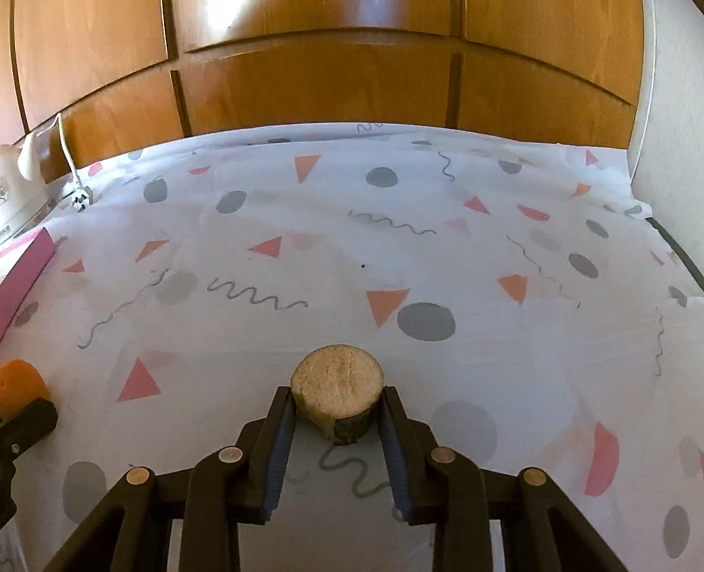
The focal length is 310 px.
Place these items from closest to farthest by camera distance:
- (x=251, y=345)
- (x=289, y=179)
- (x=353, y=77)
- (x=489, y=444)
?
1. (x=489, y=444)
2. (x=251, y=345)
3. (x=289, y=179)
4. (x=353, y=77)

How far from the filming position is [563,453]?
0.322 ft

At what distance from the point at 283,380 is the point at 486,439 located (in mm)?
91

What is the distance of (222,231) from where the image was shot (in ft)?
0.749

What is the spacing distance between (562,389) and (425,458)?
0.099 meters

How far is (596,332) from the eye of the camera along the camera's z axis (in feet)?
0.492

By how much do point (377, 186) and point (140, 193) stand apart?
0.246 m

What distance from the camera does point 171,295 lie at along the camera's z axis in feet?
0.563

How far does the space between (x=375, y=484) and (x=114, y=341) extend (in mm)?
157

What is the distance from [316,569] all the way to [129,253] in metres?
0.248

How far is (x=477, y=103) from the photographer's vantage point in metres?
0.367

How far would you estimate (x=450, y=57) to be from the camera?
32.6 centimetres

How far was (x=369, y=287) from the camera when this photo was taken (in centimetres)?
17.8

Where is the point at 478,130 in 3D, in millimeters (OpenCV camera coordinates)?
(187, -231, 393)

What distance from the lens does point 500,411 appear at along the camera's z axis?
117mm

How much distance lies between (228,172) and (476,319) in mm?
251

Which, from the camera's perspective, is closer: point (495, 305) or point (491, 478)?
point (491, 478)

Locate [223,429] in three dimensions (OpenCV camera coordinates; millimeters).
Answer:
(-52, 58, 110)

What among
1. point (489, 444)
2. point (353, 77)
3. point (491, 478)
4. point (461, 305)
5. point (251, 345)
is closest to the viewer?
point (491, 478)

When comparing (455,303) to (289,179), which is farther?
(289,179)

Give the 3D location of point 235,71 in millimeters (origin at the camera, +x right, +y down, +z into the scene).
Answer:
(-152, -298, 332)

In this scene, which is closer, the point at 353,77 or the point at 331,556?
the point at 331,556

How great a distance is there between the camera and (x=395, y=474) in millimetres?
75
